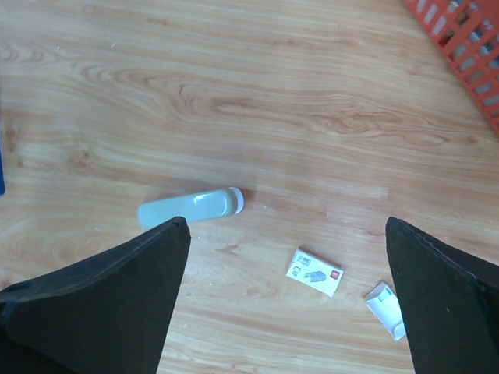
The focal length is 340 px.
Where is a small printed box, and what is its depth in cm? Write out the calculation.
Pixel: (312, 272)
Endpoints: (291, 261), (338, 284)
Size in the image = sqrt((338 - 291)**2 + (284 - 261)**2) = 52 px
Actual size ~ 5.4 cm
Distance = focal length * actual size / size in the image = 340 * 5.4 / 52 = 35.3 cm
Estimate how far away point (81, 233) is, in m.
0.38
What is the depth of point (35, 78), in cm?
38.1
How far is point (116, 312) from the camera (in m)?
0.09
